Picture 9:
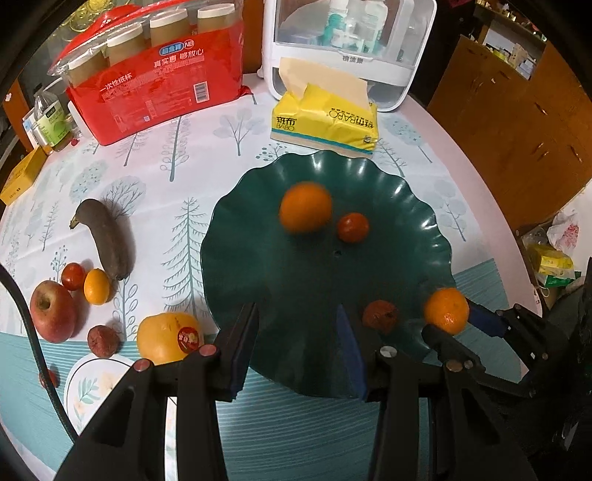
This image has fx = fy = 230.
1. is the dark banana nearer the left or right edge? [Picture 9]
left
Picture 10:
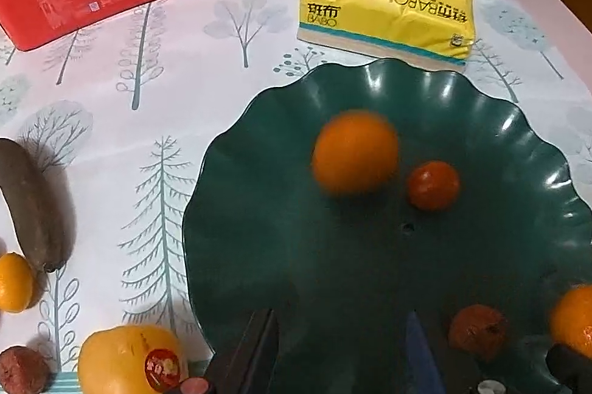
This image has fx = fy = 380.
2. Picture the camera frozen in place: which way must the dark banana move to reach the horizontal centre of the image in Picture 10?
right
